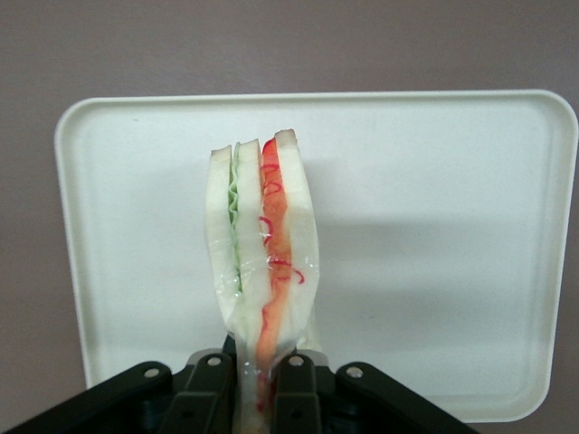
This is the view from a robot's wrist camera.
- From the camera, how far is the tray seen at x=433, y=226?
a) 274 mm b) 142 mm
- a)
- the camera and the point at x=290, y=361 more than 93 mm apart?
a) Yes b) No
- a)
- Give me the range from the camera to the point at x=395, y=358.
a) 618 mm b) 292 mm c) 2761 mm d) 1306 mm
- b)
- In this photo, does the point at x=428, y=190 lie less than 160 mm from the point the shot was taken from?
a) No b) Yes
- a)
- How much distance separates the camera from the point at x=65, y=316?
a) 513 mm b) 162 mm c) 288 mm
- c)
